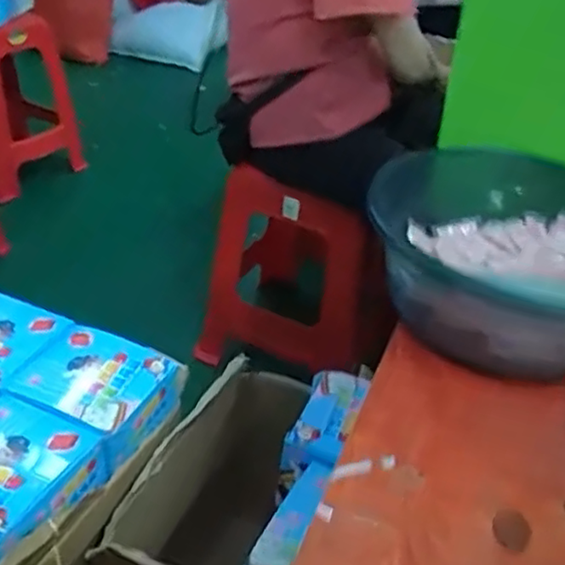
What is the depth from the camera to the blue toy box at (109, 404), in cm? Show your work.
Edge pixels: (56, 335), (165, 423)
True size across the view ≈ 18.4 cm
Size in the image = √((165 − 56)² + (423 − 335)²) = 140 px
Focal length ≈ 670 px
Depth = focal length × true size / size in the image = 670 × 18.4 / 140 = 88.1 cm
